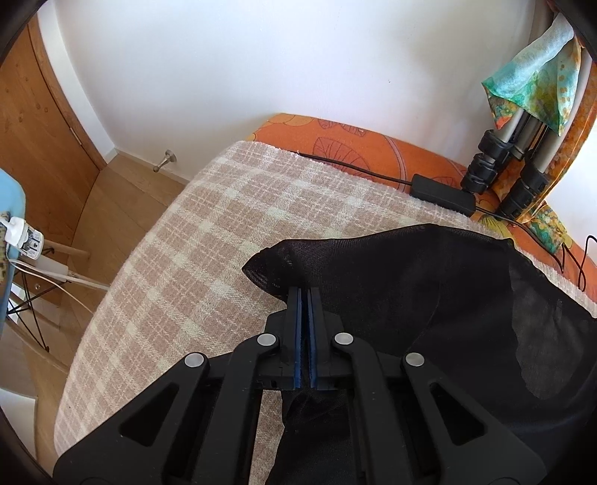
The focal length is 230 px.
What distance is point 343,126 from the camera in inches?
10.25

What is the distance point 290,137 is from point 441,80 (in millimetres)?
184

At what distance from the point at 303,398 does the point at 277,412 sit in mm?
20

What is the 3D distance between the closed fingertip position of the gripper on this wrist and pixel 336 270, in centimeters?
3.0

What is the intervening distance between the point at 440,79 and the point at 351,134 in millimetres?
127

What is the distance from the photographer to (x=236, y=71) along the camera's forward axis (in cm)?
26.2

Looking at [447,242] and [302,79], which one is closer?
[447,242]

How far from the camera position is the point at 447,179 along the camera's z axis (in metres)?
0.202

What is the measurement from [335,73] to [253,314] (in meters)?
0.253

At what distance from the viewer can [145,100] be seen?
0.427 m

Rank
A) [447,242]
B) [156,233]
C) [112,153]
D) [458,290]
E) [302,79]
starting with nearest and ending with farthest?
[458,290] → [447,242] → [156,233] → [302,79] → [112,153]

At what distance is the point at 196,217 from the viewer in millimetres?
198

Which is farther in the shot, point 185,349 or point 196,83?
point 196,83

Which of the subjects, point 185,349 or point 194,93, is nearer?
point 185,349

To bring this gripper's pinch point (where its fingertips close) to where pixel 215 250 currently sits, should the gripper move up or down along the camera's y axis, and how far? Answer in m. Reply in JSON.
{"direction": "up", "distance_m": 0.025}

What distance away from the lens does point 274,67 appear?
23.6 centimetres

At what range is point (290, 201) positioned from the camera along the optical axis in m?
0.196

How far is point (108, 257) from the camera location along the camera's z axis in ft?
2.073

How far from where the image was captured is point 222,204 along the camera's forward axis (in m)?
0.202

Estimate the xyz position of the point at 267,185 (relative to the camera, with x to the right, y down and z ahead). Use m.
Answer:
(-0.029, -0.045, 0.207)

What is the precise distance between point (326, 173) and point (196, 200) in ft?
0.418

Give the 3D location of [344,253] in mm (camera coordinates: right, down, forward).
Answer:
(30, 12, 150)

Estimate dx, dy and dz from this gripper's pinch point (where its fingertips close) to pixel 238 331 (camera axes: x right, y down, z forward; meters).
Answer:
(-0.041, 0.028, 0.013)

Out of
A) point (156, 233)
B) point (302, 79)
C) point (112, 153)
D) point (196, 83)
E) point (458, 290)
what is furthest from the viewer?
point (112, 153)

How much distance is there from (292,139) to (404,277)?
19.8cm

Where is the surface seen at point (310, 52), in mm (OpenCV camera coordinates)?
(14, -204, 197)

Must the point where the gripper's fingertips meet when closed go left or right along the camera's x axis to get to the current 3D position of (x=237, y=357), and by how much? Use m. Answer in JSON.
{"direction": "left", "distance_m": 0.021}
